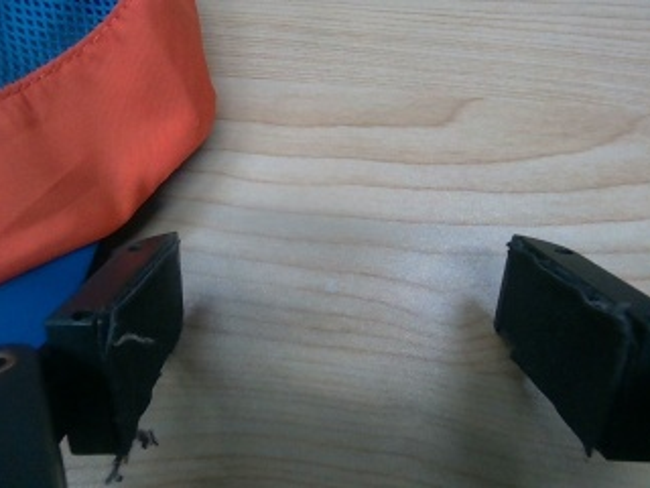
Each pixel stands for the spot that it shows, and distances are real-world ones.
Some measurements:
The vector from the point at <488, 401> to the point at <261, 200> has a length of 3 inches.
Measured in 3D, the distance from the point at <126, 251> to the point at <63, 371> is 1 inch.
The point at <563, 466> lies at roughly 4 inches from the camera.
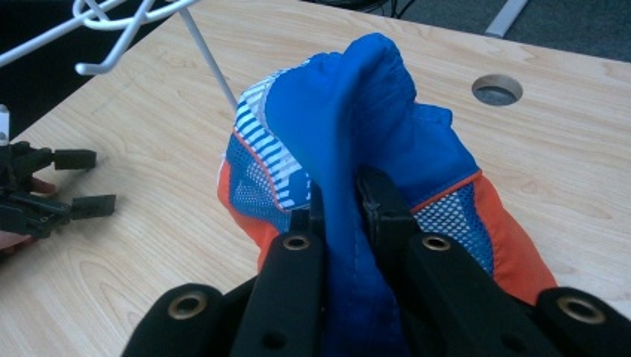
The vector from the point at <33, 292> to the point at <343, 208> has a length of 15 inches.
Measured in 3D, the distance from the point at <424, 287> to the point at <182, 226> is 12 inches.
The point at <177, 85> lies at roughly 18 inches from the camera.
